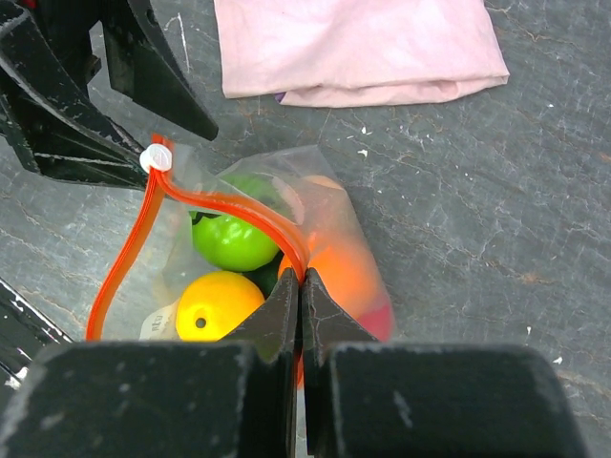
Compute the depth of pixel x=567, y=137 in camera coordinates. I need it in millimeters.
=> Roughly 424 mm
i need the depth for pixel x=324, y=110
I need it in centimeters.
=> Roughly 40.7 cm
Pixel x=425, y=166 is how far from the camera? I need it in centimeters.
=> Roughly 41.1 cm
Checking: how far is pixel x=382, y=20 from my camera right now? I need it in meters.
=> Roughly 0.387 m
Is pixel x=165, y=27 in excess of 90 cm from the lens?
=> Nope
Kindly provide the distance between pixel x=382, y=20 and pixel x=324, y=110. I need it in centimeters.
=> Roughly 10.9 cm
